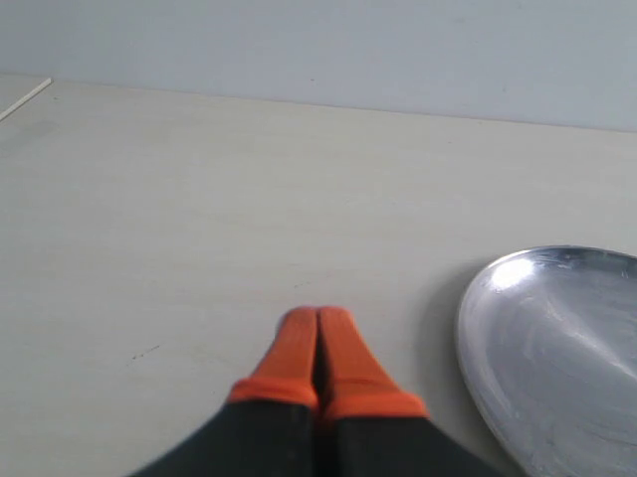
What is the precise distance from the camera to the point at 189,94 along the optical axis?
25.53 inches

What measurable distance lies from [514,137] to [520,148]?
0.100 ft

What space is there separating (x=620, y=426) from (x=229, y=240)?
0.30m

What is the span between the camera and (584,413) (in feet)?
0.97

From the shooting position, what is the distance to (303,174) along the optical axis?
1.660ft

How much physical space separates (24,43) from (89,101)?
12.1 centimetres

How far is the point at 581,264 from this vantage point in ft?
1.32

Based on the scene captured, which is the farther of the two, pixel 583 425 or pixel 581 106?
pixel 581 106

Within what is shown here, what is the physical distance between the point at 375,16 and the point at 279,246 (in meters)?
0.34

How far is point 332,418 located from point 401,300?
29.5 centimetres

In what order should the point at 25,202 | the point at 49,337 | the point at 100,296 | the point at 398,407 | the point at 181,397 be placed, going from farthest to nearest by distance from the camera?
the point at 25,202, the point at 100,296, the point at 49,337, the point at 181,397, the point at 398,407

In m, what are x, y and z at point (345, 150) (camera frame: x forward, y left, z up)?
(0.556, -0.033, 0.075)

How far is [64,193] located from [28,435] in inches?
9.47

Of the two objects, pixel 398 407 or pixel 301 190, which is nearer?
pixel 398 407

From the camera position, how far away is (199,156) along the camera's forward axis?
518mm

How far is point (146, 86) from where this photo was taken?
0.65 m

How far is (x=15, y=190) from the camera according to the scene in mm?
443

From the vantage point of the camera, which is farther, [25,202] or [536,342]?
[25,202]

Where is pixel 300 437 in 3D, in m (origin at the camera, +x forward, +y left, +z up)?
(0.067, 0.002, -0.030)

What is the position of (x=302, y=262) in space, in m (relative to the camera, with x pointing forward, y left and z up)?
(0.392, 0.012, -0.038)

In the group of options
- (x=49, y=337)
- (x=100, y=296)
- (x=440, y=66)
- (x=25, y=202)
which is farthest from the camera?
(x=440, y=66)

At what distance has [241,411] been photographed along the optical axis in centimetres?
7.3

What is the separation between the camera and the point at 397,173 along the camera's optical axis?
0.52 meters
